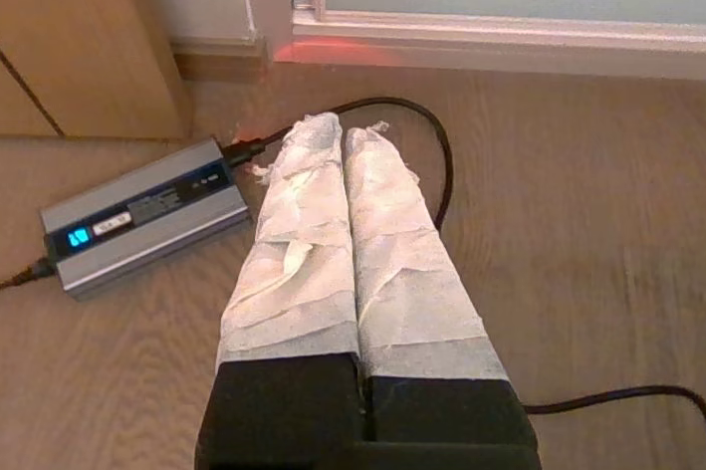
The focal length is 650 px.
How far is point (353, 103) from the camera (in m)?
0.843
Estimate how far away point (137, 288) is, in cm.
76.5
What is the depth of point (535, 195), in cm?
77.8
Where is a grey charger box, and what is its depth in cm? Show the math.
Pixel: (173, 202)
Edges: (51, 260), (232, 175)
Apparent span = sqrt((232 - 51)^2 + (260 - 175)^2) = 200 px
True span: about 22.6 cm
Depth = focal length * true span / apparent span = 650 * 22.6 / 200 = 73.5 cm
